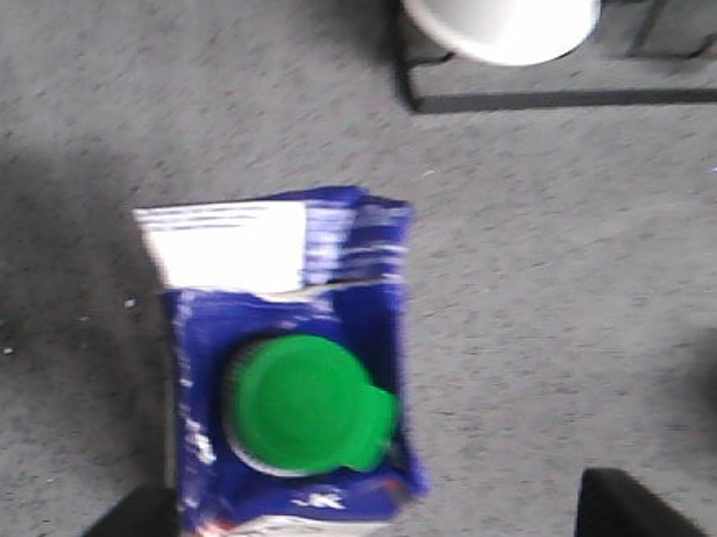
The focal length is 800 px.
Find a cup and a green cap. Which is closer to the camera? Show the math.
Cup: at (501, 13), depth ≈ 35.5 cm
Green cap: at (307, 411), depth ≈ 18.4 cm
Compare the depths: 18.4 < 35.5
Closer: green cap
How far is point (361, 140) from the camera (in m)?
0.437
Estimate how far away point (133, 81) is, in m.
0.423
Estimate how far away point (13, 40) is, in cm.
41.8
